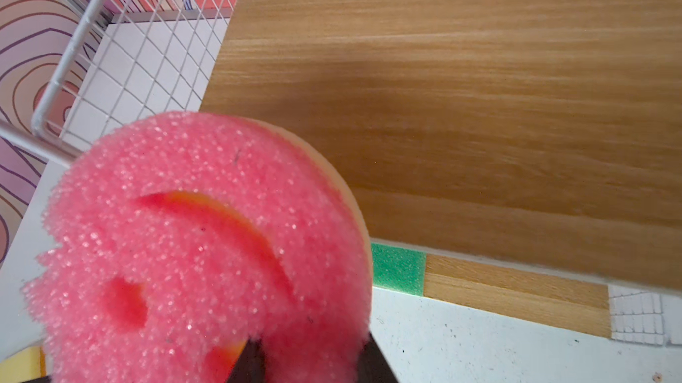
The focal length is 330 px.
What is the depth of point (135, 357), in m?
0.10
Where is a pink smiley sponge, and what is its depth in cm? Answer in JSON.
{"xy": [183, 266], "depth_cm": 9.2}
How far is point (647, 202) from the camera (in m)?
0.11
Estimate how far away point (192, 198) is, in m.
0.09
